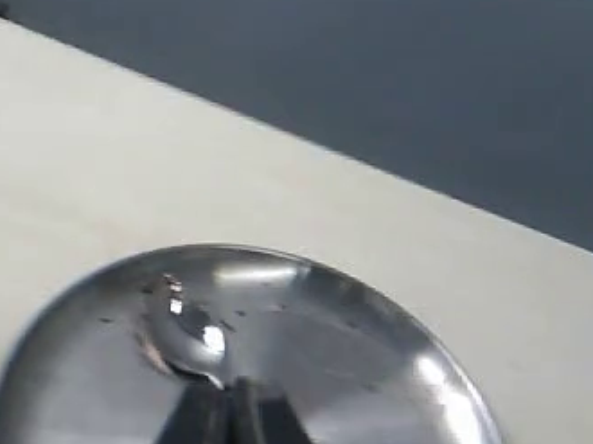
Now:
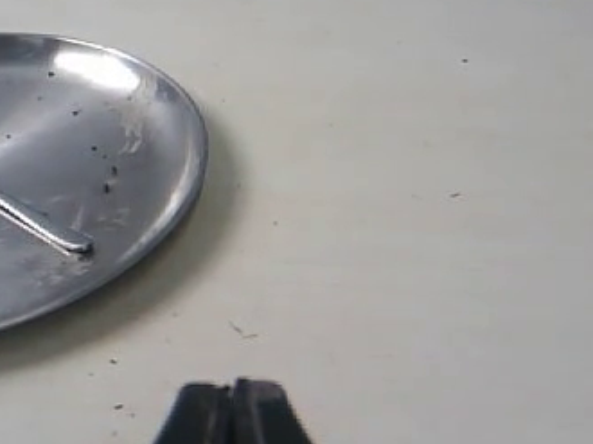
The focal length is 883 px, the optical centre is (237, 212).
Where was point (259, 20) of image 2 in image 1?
[554, 309]
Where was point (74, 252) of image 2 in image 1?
out of view
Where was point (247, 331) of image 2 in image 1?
out of view
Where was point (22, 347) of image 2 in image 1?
out of view
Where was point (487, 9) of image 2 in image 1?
out of view
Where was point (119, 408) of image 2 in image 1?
out of view
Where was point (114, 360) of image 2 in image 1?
out of view
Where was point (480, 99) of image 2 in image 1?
out of view
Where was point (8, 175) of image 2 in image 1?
out of view
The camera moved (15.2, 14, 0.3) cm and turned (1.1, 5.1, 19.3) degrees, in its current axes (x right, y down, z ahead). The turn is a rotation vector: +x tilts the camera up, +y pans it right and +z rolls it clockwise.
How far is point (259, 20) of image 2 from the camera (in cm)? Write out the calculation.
Match in image 1: (554, 309)
Lens distortion: small
Without the rotation = (554, 309) rotated by (-1.1, -5.1, -19.3) degrees = (486, 228)
Shift in x = 486 - 259 = 227 px
Pixels from centre = 486 - 237 = 249 px
Depth = (focal length * move right - pixels from centre * move ahead) / shift = (883 * 15.2 - 249 * 0.3) / 227 = (13421.6 - 74.7) / 227 = 13346.9 / 227 = 58.8 cm
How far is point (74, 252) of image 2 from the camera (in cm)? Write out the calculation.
Match in image 1: out of view, so can't triangulate
Depth by eye ≈ 40.0 cm
